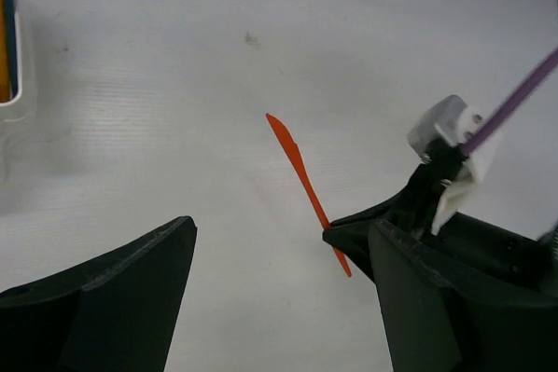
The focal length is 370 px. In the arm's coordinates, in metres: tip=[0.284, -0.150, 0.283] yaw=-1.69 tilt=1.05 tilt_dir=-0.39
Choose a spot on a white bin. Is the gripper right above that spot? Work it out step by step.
White bin: at (14, 108)
Where the gripper would land: (182, 222)
Error right in the image: about -0.127 m
Error up in the image: about 0.072 m
Image right, in the arm's axes = (cos(yaw), sin(yaw)) = (cos(-1.69), sin(-1.69)) = (-0.119, -0.993)
Image up, in the arm's axes = (-sin(yaw), cos(yaw)) = (0.993, -0.119)
Move = error right * image right + error up * image up = -0.127 * (-0.119, -0.993) + 0.072 * (0.993, -0.119) = (0.087, 0.118) m
Goal = tip + move = (0.284, -0.150) + (0.087, 0.118) = (0.371, -0.032) m
Length of the move = sqrt(0.087^2 + 0.118^2) = 0.147 m
Lined up (within 0.02 m)? 0.147 >= 0.02, so no
